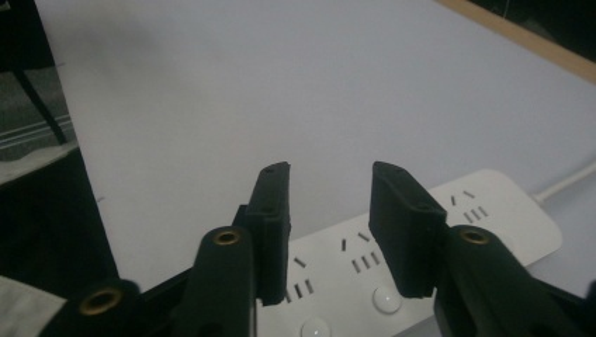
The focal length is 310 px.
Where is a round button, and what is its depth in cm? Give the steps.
Location: (385, 295)
Edges: (373, 300), (401, 300)
Span in the image = 401 - 373 = 28 px
Actual span ≈ 1.5 cm
Depth = focal length × actual span / span in the image = 310 × 1.5 / 28 = 16.6 cm
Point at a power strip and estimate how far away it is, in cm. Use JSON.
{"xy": [345, 302], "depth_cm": 16.1}
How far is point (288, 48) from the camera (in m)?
0.367
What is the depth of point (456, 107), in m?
0.315
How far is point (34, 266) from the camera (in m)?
0.223
